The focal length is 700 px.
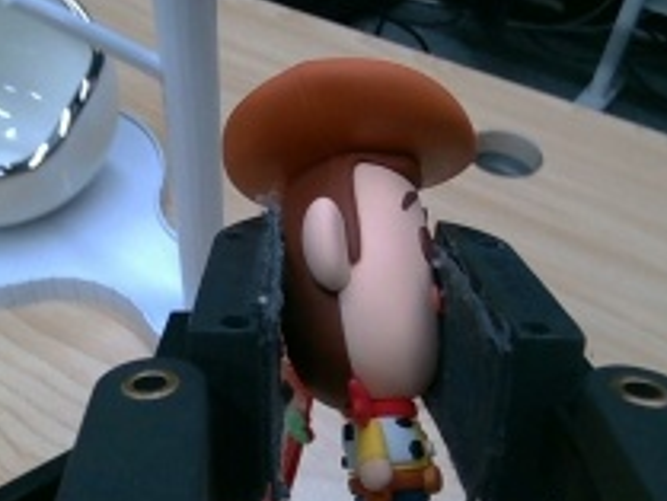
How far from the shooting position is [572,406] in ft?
0.245

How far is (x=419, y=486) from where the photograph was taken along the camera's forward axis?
0.271ft

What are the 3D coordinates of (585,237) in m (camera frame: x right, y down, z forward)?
(0.140, -0.007, 0.393)

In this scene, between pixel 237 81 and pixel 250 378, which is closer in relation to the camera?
pixel 250 378

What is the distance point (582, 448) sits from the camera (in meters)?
0.071

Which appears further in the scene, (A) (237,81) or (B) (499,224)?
(A) (237,81)

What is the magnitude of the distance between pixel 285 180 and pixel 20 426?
222 millimetres

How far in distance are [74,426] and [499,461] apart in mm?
247

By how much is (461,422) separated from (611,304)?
0.299 meters

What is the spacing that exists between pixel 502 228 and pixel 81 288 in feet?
0.747

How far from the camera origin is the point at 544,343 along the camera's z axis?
0.074 meters

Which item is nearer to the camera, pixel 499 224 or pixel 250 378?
pixel 250 378

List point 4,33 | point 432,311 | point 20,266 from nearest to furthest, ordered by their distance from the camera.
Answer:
point 432,311
point 20,266
point 4,33

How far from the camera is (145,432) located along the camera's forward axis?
0.062 metres

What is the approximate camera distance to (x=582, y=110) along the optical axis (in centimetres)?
48.8

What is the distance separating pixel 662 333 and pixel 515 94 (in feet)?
0.711

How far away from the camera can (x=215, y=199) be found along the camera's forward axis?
26.4 cm

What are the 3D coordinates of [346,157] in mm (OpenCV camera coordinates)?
(2, -15, 111)

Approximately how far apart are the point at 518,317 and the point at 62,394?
264 mm

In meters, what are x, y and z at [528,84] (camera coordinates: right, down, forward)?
(0.481, -0.412, 1.749)

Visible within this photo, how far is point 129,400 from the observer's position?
67 mm

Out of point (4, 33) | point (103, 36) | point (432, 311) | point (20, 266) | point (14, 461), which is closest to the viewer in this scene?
point (432, 311)

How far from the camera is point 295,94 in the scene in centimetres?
10.5
